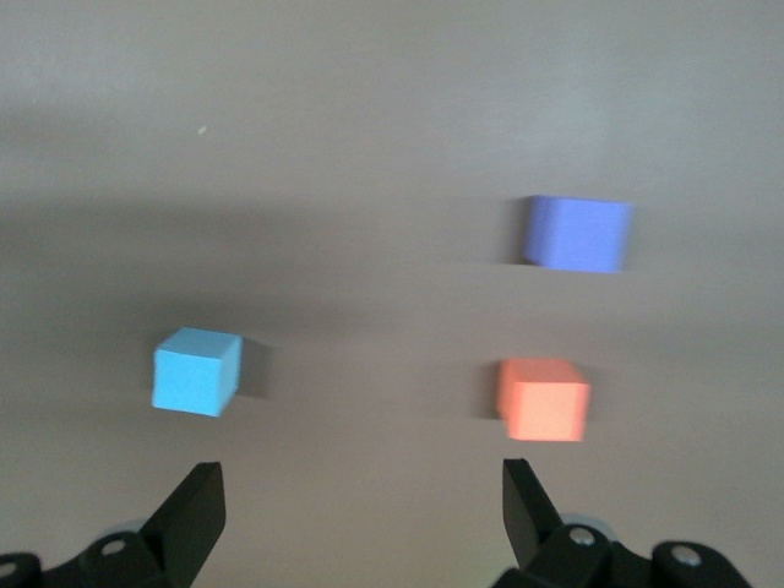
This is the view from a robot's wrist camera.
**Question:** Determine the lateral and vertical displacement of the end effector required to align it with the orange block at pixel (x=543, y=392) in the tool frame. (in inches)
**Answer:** right by 5.9 inches, down by 2.4 inches

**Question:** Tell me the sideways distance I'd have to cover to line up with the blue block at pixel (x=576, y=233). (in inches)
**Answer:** right by 6.5 inches

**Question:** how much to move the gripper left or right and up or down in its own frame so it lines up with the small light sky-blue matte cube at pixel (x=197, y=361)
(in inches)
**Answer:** left by 6.6 inches, down by 1.2 inches

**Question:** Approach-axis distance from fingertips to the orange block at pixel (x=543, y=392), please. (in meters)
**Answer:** ~0.266 meters

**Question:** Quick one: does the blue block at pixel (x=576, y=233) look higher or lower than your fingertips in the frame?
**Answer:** higher

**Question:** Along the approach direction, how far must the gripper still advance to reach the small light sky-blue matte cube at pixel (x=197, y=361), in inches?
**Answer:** ~10.5 inches

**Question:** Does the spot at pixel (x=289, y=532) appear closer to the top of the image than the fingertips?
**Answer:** no

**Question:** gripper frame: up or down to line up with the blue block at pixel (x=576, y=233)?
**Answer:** up

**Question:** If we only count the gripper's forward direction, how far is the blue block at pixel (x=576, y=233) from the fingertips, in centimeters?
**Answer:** ~24.0 centimeters

